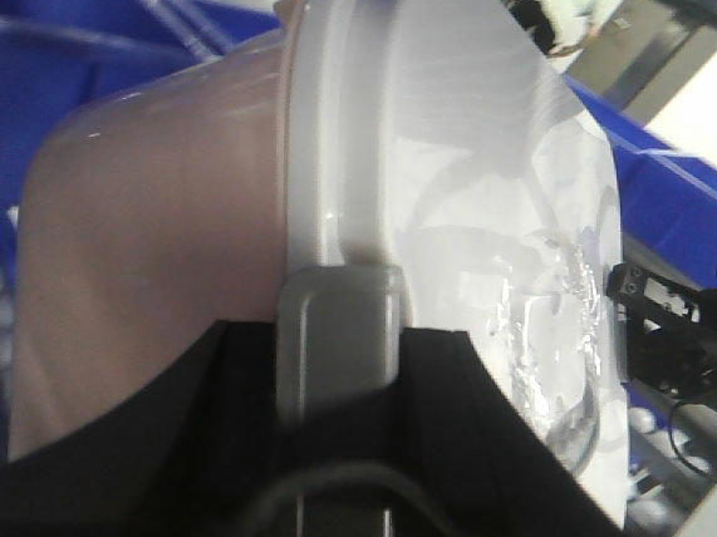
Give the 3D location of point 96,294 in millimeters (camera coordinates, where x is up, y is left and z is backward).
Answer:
(-7, 74, -173)

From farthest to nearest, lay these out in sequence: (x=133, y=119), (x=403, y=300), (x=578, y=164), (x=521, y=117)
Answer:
(x=578, y=164), (x=521, y=117), (x=133, y=119), (x=403, y=300)

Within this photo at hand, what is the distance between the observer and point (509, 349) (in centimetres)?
19.7

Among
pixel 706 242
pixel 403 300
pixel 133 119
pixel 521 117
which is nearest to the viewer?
pixel 403 300

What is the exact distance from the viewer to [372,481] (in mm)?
102

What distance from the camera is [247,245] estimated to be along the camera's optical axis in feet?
0.426

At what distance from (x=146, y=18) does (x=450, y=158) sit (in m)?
0.667

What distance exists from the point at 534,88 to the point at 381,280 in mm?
147

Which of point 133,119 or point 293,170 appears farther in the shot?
point 133,119

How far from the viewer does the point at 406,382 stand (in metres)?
0.100

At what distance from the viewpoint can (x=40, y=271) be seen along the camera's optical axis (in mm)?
194

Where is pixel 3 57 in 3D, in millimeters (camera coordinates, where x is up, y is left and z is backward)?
(159, 266, -447)

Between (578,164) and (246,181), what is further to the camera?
(578,164)

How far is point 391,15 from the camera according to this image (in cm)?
13.5

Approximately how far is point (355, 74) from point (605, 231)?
0.804ft

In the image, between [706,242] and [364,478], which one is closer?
[364,478]

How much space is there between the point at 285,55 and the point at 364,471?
0.271 feet

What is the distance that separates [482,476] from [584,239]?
0.230 m

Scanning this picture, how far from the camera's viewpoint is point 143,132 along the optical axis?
0.524 feet

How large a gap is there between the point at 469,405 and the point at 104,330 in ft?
0.386

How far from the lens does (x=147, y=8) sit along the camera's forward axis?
2.303 ft

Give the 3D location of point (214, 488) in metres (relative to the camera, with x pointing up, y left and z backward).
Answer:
(-0.031, 0.020, -0.088)

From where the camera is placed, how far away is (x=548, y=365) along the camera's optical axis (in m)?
0.230
